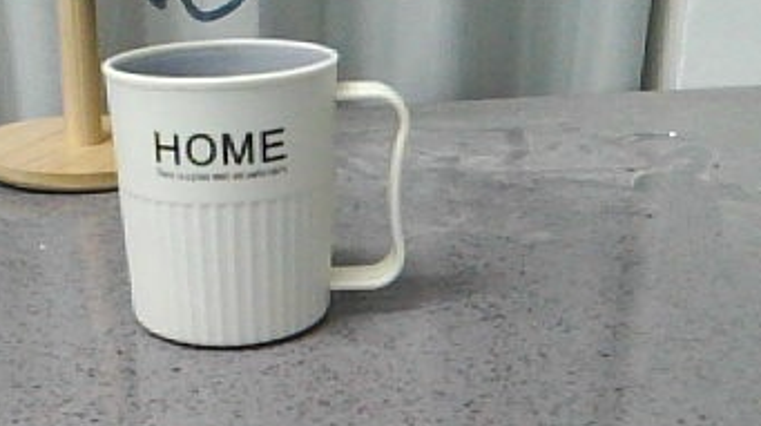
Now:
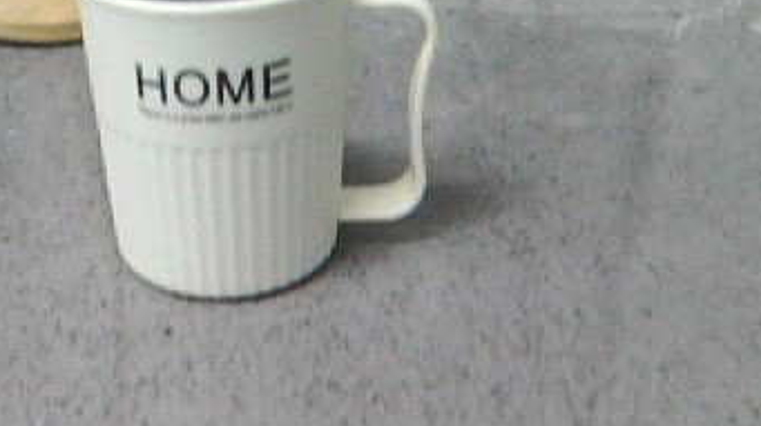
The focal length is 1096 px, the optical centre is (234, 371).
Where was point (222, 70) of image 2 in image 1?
[226, 134]
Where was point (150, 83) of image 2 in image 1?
[166, 148]
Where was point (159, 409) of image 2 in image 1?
[167, 418]
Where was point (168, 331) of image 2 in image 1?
[176, 369]
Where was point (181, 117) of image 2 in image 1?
[192, 175]
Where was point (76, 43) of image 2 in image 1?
[102, 192]
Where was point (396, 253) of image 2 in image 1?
[381, 319]
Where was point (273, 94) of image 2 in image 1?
[270, 158]
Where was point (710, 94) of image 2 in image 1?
[660, 218]
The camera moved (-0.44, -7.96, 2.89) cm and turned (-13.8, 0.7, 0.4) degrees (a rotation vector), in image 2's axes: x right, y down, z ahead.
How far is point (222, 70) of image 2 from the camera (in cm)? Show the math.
Match in image 1: (226, 134)
Lens distortion: small
Corrected for the turn = (226, 134) rotated by (13.8, -0.7, -0.4) degrees = (208, -164)
Parallax in y = -164 - 70 = -234 px
Pixels from centre = -164 - 371 = -535 px
Depth = (focal length * move down - pixels from centre * move ahead) / parallax = (1096 * (-7.96) - (-535) * 2.89) / (-234) = (-8724.16 - (-1546.15)) / (-234) = -7178.01 / (-234) = 30.7 cm
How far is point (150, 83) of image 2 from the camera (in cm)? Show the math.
Match in image 1: (166, 148)
Lens distortion: small
Corrected for the turn = (166, 148) rotated by (13.8, -0.7, -0.4) degrees = (144, -147)
Parallax in y = -147 - 83 = -230 px
Pixels from centre = -147 - 371 = -518 px
Depth = (focal length * move down - pixels from centre * move ahead) / parallax = (1096 * (-7.96) - (-518) * 2.89) / (-230) = (-8724.16 - (-1497.02)) / (-230) = -7227.14 / (-230) = 31.4 cm
